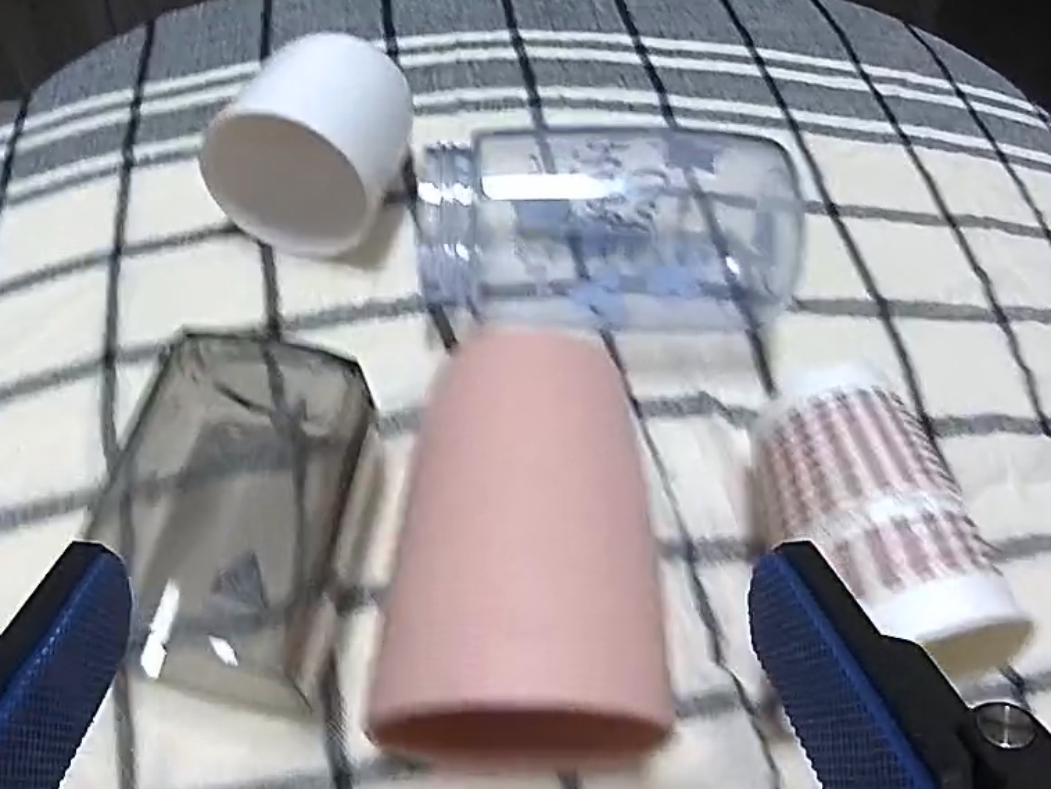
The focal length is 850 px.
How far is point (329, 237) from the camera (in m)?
0.315
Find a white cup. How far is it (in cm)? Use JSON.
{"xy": [314, 139], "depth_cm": 27.9}
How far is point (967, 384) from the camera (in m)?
0.287
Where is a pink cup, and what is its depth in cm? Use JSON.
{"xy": [522, 639], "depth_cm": 16.8}
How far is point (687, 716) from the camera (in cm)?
22.0
